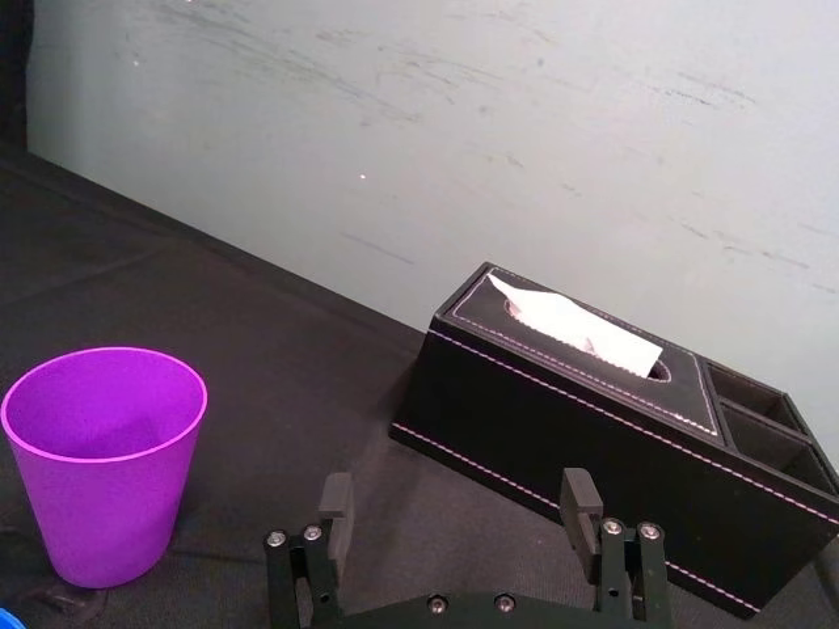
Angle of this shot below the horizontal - 26 degrees
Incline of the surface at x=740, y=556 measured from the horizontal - 89 degrees
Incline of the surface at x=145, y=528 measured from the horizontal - 84 degrees
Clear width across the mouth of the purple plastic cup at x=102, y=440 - 6 centimetres
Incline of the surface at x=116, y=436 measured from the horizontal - 83 degrees
